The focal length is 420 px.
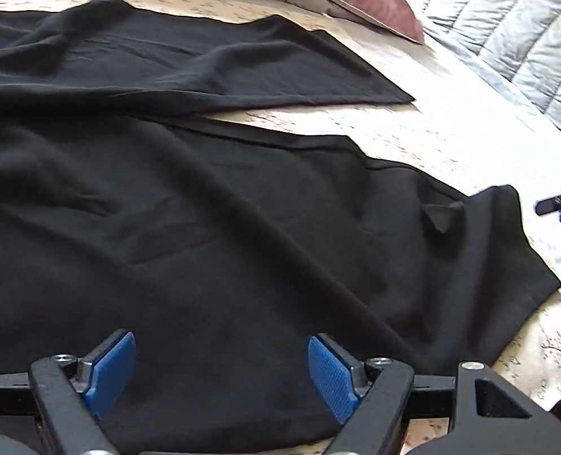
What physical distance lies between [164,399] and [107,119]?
0.189 meters

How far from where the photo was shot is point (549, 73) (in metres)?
0.885

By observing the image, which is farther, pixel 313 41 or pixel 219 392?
pixel 313 41

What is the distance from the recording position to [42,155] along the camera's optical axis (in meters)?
0.212

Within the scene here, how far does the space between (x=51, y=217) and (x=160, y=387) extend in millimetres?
99

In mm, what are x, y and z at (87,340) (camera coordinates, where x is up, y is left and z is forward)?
(-46, 78, 154)

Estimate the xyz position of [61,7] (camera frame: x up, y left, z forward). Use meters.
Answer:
(0.262, 0.245, 0.393)

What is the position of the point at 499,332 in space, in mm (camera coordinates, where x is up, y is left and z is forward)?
(-76, -167, 278)

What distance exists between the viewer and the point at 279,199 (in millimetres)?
273

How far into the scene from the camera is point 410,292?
264 mm

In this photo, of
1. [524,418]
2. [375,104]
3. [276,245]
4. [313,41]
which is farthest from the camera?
[313,41]

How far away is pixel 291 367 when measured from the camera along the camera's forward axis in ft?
0.625

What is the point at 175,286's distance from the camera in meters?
0.193

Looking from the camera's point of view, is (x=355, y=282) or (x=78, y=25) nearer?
(x=355, y=282)

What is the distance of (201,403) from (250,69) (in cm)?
35.6

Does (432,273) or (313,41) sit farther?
(313,41)

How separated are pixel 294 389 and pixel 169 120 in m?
0.206

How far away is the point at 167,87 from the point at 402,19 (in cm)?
85.4

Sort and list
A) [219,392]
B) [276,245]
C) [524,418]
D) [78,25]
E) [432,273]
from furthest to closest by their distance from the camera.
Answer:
[78,25] → [432,273] → [276,245] → [219,392] → [524,418]

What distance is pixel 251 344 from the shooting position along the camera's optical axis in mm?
189

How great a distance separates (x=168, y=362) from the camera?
16.5cm

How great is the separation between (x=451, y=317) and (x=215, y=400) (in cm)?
17.9

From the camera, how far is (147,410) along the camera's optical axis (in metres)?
0.147
